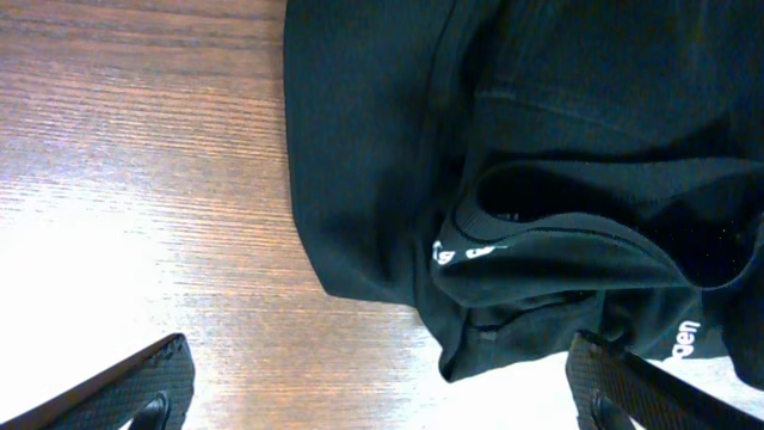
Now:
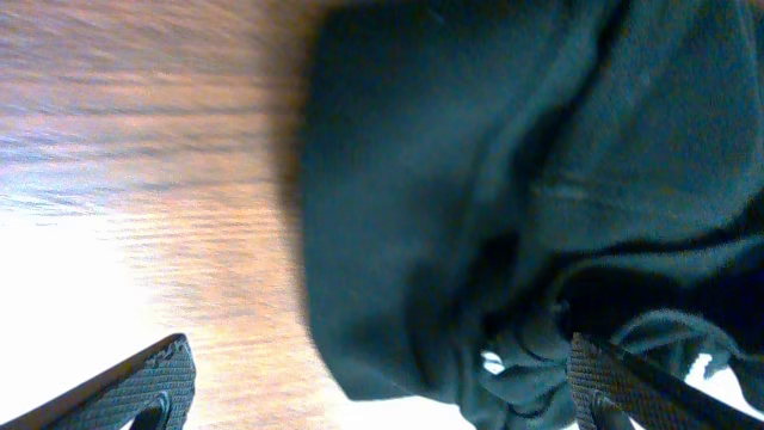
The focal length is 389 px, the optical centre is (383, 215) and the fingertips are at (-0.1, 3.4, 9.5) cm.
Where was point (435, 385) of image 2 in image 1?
[395, 279]
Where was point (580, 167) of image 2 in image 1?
[511, 69]
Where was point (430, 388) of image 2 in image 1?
[391, 283]
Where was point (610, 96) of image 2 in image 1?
[531, 3]
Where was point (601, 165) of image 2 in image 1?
[528, 68]
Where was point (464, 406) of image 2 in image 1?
[421, 306]
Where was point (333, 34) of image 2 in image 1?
out of view
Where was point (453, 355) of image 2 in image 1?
[410, 251]
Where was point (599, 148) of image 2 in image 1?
[526, 51]
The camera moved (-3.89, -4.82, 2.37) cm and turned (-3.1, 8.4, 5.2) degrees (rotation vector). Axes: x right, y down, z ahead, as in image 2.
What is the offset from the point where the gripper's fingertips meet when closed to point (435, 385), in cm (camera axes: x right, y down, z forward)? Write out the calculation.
In image 1: (395, 279)
Lens distortion: small
Without the rotation = (395, 279) rotated by (3.1, -8.4, -5.2) degrees = (343, 259)
Parallax in y = 259 - 385 = -126 px
Pixels from centre = 259 - 215 = 44 px
Depth = (focal length * move down - pixels from centre * move ahead) / parallax = (389 * (-4.82) - 44 * 2.37) / (-126) = (-1874.98 - 104.28) / (-126) = -1979.26 / (-126) = 15.7 cm
Right of the camera = (x - centre x) * depth / focal length = (435 - 383) * 15.7 / 389 = 2.1 cm
Down from the camera = (y - centre y) * depth / focal length = (385 - 215) * 15.7 / 389 = 6.9 cm
Offset = (right, down, depth) - fingertips = (2.1, 6.9, 15.7) - (-0.1, 3.4, 9.5) = (2.2, 3.5, 6.2) cm
If I closed now, would that point be between the fingertips? no
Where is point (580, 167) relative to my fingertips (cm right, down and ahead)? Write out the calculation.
In image 1: (511, 69)
Lens distortion: small
Without the rotation = (511, 69) rotated by (3.1, -8.4, -5.2) degrees = (438, 42)
Parallax in x = 438 - 580 = -142 px
Pixels from centre = 438 - 383 = 55 px
Depth = (focal length * move right - pixels from centre * move ahead) / parallax = (389 * (-3.89) - 55 * 2.37) / (-142) = (-1513.21 - 130.35) / (-142) = -1643.56 / (-142) = 11.6 cm
Right of the camera = (x - centre x) * depth / focal length = (580 - 383) * 11.6 / 389 = 5.9 cm
Down from the camera = (y - centre y) * depth / focal length = (167 - 215) * 11.6 / 389 = -1.4 cm
Offset = (right, down, depth) - fingertips = (5.9, -1.4, 11.6) - (-0.1, 3.4, 9.5) = (6.0, -4.8, 2.1) cm
If I closed now, would that point be between the fingertips? no
